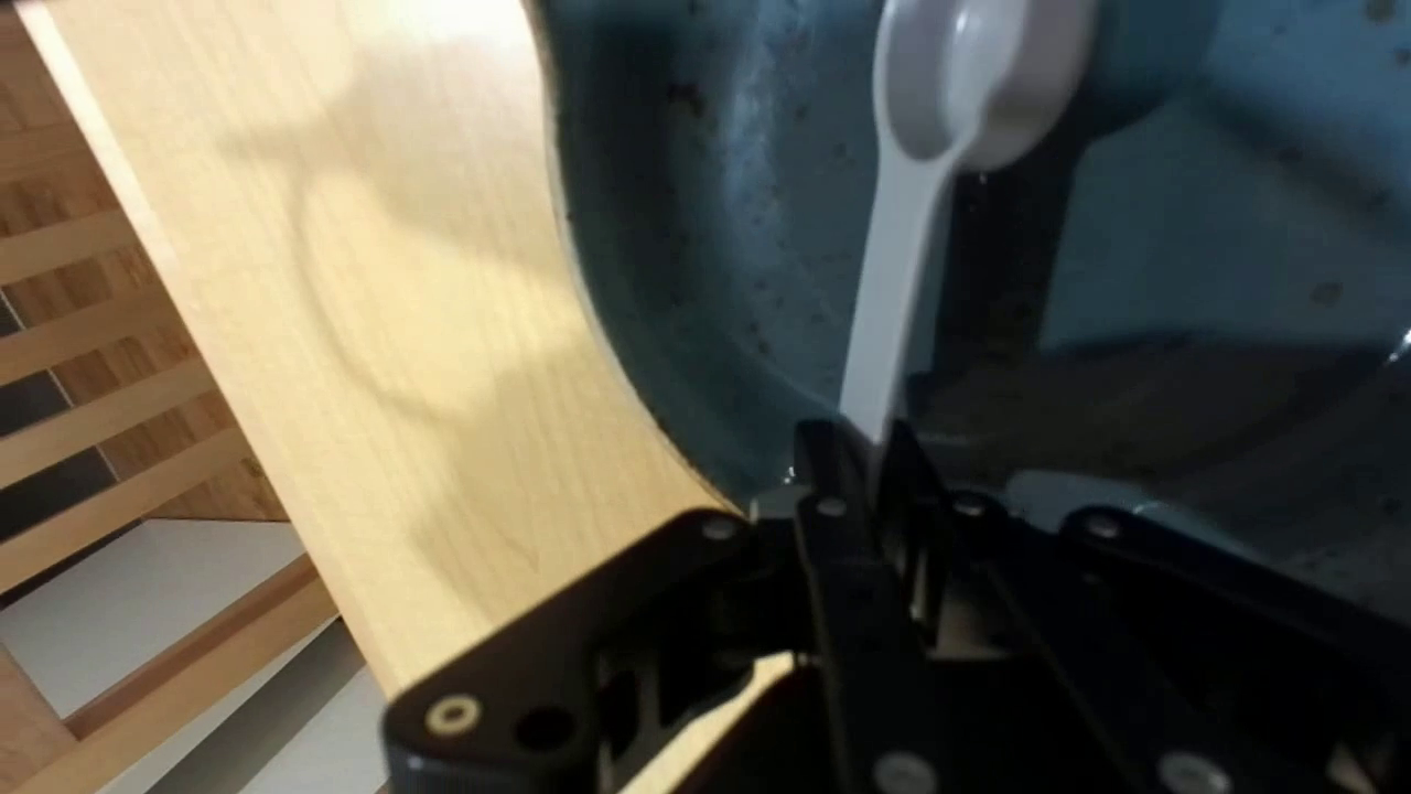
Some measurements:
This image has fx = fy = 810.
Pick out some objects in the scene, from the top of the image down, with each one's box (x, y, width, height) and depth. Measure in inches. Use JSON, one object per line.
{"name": "blue ceramic bowl", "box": [535, 0, 876, 618], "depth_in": 6.2}
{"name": "wooden chair", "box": [0, 9, 335, 785], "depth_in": 16.1}

